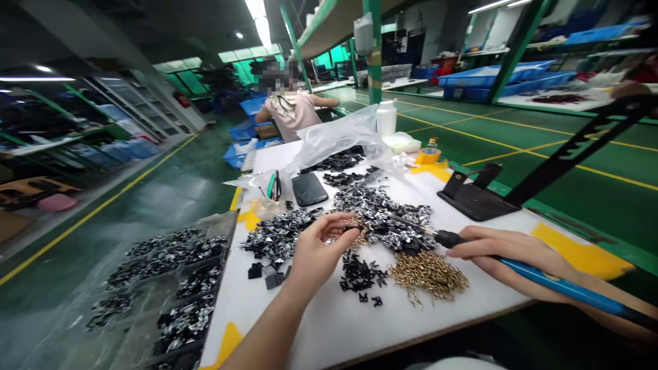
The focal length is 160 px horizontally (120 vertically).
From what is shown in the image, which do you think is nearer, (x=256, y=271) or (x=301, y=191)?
(x=256, y=271)

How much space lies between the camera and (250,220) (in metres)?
0.406

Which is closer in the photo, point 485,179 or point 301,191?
point 485,179

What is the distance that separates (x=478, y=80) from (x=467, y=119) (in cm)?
40.3

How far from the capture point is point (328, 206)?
395 millimetres

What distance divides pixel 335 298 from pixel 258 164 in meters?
0.643

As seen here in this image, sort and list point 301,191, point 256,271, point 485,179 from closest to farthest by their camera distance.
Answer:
point 256,271 → point 485,179 → point 301,191

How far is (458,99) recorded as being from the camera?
999 mm

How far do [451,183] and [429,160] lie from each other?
0.562 ft

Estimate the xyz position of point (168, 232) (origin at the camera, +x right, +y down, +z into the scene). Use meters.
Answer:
(-0.599, 0.226, 0.586)

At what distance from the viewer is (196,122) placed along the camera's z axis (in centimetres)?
423.0

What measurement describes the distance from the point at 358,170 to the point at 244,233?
37.6cm

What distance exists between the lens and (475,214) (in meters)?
0.319

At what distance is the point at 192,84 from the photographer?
696.9 cm

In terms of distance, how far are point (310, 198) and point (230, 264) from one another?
27.4 cm

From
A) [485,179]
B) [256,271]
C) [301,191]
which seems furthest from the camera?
[301,191]

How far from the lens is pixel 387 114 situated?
552 mm

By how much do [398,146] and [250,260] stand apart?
566 millimetres

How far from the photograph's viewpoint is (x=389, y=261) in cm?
27.1

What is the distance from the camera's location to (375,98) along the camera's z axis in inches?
26.81

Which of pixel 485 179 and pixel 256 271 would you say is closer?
pixel 256 271

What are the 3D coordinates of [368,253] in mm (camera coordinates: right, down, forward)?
(57, 159, 287)

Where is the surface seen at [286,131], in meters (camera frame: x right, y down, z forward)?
(-0.380, -0.545, 1.268)
